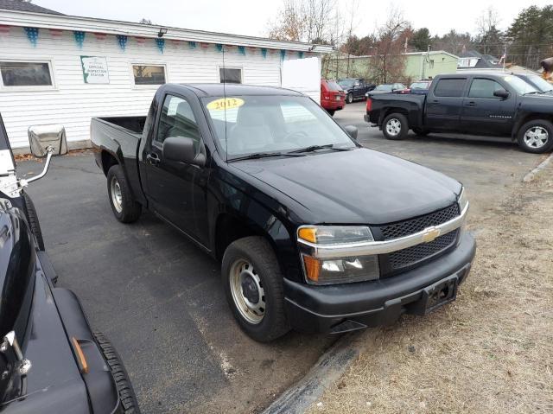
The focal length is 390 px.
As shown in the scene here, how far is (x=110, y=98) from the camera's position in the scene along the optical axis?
1136 centimetres

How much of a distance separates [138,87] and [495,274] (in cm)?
1112

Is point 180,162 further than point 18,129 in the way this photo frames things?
No

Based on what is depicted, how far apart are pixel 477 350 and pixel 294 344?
4.20 feet

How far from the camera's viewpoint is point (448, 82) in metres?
10.9

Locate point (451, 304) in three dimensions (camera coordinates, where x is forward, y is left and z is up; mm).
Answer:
(3266, -1452, -810)

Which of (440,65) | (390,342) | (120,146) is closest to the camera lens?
(390,342)

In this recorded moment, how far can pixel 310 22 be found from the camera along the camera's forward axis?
116ft

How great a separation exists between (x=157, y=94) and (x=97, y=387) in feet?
11.5

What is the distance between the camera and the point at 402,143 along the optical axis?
1141 centimetres

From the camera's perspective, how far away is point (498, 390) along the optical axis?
93.7 inches

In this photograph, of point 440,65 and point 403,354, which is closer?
point 403,354

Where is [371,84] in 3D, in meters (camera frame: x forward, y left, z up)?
(33.50, -8.05, 10.44)

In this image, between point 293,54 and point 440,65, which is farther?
point 440,65

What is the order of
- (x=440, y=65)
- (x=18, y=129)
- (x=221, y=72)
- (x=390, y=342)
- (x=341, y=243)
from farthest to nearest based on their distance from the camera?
1. (x=440, y=65)
2. (x=221, y=72)
3. (x=18, y=129)
4. (x=390, y=342)
5. (x=341, y=243)

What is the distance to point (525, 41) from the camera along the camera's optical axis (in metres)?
63.5

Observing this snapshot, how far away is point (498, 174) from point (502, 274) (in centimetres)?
479

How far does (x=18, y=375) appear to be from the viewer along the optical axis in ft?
3.95

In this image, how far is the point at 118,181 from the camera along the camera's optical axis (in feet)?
16.3

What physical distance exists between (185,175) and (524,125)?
30.8 ft

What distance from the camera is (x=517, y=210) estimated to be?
5.59m

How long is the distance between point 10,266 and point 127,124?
204 inches

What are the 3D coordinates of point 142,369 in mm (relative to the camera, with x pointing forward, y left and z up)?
(2686, 917, -1108)
